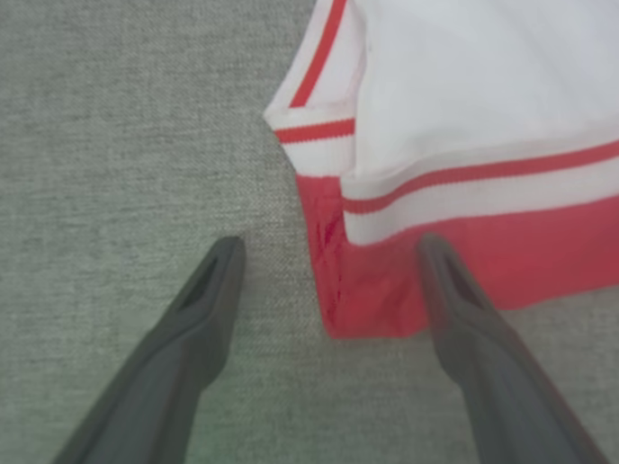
Operator: Report the depth value at the point at (302, 124).
Robot: About 11.4 cm.
Operator: Report the depth value at the point at (188, 296).
Robot: About 8.7 cm.
Operator: Report the depth value at the point at (4, 236).
Robot: About 11.9 cm.
Operator: Report the depth value at the point at (203, 79).
Robot: About 12.3 cm.
Operator: Report the depth value at the point at (500, 84).
Robot: About 10.5 cm.
Operator: Report the depth value at the point at (433, 114).
Robot: About 10.4 cm.
